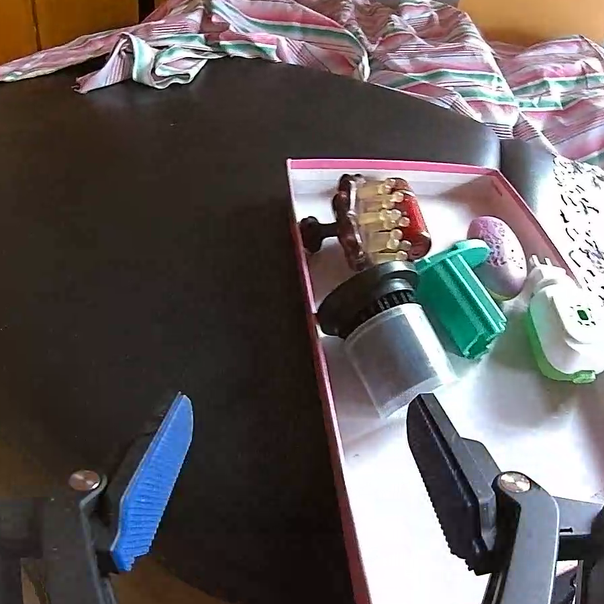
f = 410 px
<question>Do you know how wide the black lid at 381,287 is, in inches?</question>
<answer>0.8</answer>
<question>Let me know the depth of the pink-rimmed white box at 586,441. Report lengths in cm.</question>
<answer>19.0</answer>
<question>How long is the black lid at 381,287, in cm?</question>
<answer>5.6</answer>
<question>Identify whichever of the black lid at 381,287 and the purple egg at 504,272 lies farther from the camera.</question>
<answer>purple egg</answer>
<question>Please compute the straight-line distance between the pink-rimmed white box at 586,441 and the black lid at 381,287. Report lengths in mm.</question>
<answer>162</answer>
